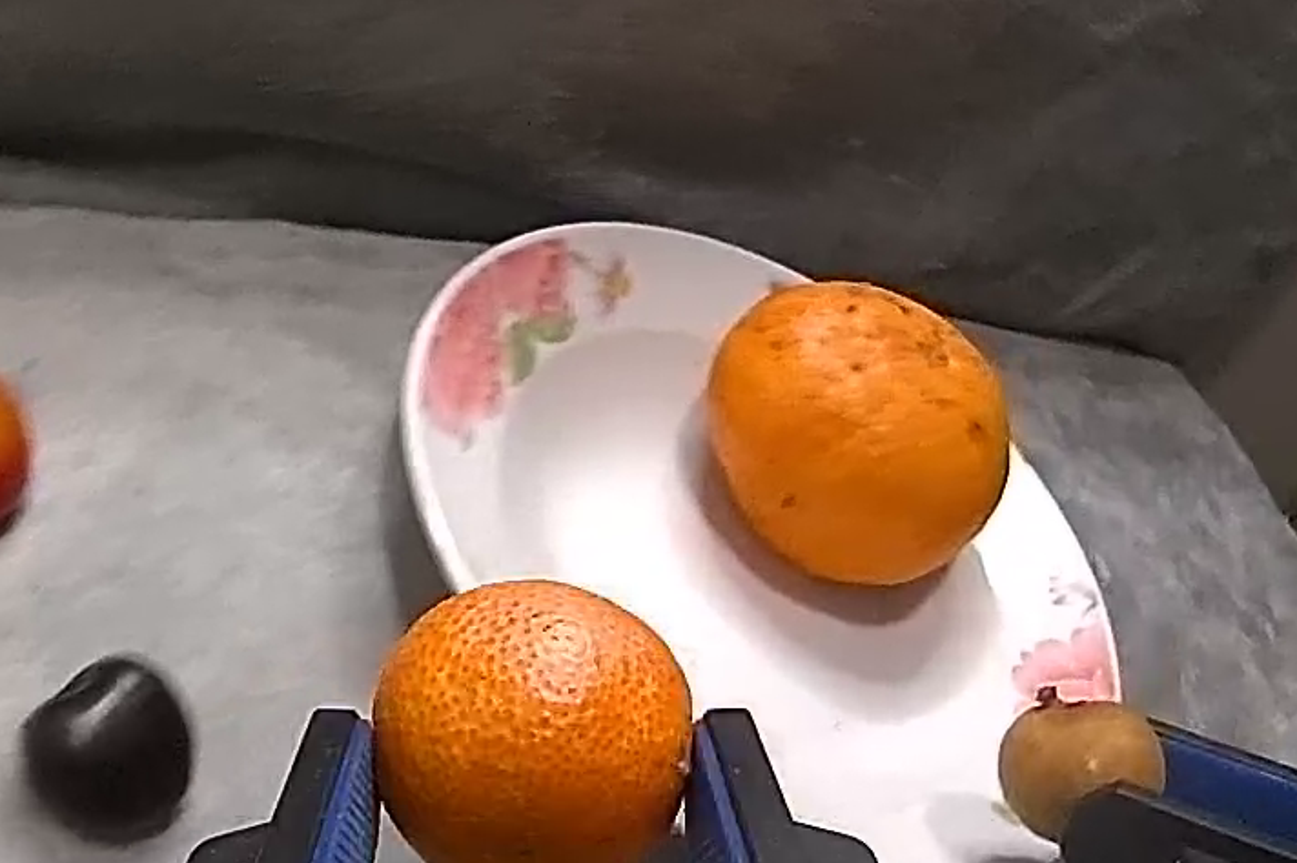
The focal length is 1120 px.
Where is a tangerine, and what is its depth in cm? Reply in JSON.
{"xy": [534, 734], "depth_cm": 10.9}
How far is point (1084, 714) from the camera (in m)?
0.168
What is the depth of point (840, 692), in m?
0.239
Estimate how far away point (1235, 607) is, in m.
0.341
